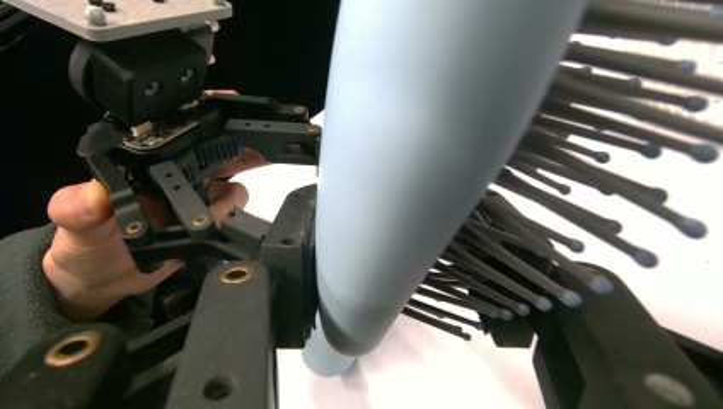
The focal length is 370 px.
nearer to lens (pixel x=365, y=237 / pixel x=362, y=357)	Pixel x=365, y=237
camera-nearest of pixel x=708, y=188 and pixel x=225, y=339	Pixel x=225, y=339
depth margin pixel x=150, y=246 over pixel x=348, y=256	6.8 centimeters
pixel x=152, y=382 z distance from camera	6.0 centimeters
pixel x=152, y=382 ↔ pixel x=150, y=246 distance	8.6 centimeters
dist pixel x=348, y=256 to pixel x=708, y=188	21.6 centimeters
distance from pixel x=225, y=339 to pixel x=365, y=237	2.6 centimeters
